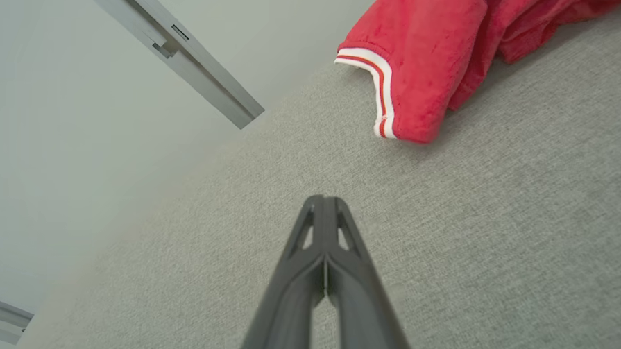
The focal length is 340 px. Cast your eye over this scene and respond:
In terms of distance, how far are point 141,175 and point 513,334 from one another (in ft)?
2.510

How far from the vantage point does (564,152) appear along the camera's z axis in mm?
156

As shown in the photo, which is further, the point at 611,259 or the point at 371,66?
the point at 371,66

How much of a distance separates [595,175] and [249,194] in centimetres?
24.2

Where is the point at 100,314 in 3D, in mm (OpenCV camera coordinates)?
(-229, 153, 368)

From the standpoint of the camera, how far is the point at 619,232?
12.6 centimetres

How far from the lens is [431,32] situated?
189mm

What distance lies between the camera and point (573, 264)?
0.427 feet

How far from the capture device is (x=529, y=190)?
15.6 cm

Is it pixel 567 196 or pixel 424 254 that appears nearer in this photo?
pixel 567 196

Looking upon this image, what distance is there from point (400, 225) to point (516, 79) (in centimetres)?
11.0

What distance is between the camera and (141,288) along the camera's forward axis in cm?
33.7

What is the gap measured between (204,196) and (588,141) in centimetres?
33.1

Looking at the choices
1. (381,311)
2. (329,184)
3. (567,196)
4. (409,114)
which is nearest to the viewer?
(381,311)

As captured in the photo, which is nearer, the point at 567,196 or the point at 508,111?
the point at 567,196

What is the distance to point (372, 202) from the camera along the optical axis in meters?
0.209

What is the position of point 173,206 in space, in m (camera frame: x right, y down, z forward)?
(-0.167, 0.039, 0.419)

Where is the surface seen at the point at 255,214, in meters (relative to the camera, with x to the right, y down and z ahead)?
(-0.044, 0.033, 0.280)

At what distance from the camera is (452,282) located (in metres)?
0.155

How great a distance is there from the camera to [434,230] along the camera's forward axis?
17.4cm

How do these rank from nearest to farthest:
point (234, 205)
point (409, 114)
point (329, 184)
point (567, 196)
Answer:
point (567, 196), point (409, 114), point (329, 184), point (234, 205)

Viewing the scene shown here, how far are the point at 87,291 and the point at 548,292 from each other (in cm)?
51.3

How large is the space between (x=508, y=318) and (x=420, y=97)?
0.390 feet
